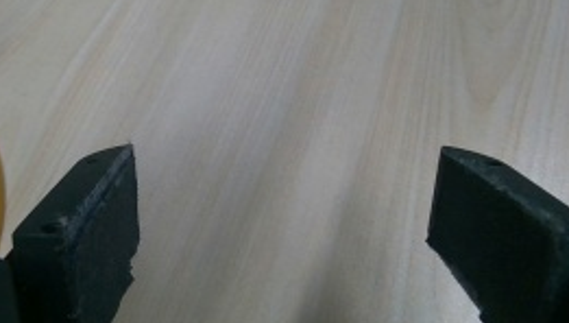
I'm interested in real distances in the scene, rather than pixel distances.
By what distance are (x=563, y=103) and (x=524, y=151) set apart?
1.05 inches

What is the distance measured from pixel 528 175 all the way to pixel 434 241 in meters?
0.072

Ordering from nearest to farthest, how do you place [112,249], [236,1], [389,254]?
1. [112,249]
2. [389,254]
3. [236,1]

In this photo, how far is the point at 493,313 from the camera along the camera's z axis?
8.7 centimetres

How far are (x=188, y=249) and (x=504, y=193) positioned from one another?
0.099m

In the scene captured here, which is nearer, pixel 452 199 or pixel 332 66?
pixel 452 199

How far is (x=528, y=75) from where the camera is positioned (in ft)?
0.600

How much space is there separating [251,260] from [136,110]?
75 millimetres

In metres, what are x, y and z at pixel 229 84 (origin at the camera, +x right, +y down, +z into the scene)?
(-0.022, -0.030, 0.183)

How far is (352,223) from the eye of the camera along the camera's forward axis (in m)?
0.155

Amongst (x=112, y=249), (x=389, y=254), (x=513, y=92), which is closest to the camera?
(x=112, y=249)

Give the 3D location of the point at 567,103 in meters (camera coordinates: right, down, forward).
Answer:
(0.101, -0.021, 0.177)

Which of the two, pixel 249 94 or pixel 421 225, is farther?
pixel 249 94

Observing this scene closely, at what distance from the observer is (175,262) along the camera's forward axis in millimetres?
150

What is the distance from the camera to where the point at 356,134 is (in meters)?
0.172

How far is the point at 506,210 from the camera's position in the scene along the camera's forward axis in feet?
0.272

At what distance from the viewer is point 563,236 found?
72 millimetres

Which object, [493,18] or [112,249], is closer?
[112,249]

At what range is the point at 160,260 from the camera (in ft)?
0.492

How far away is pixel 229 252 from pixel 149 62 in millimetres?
89

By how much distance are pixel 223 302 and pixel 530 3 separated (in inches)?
6.71

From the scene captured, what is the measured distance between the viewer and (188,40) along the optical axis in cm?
19.5

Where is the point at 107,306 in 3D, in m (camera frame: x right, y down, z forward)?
(-0.031, 0.026, 0.082)
